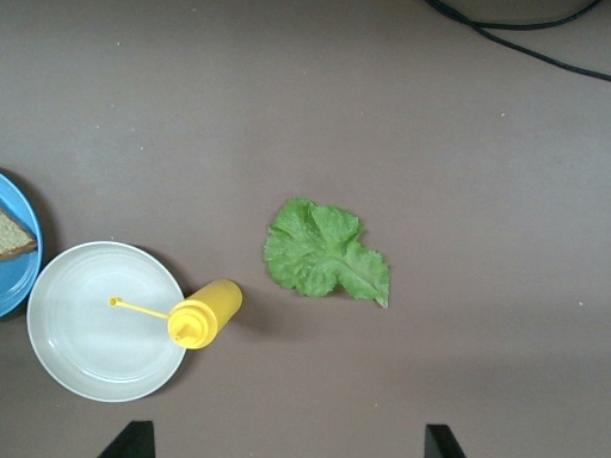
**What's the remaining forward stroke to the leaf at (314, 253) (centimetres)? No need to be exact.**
roughly 39 centimetres

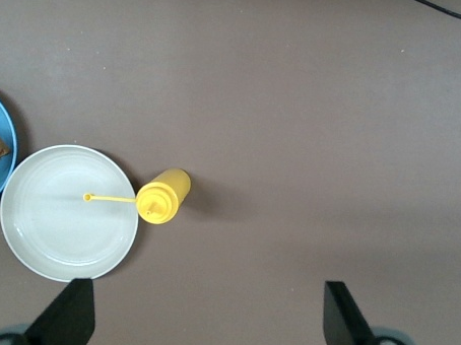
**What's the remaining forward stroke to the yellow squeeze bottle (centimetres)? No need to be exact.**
roughly 27 centimetres

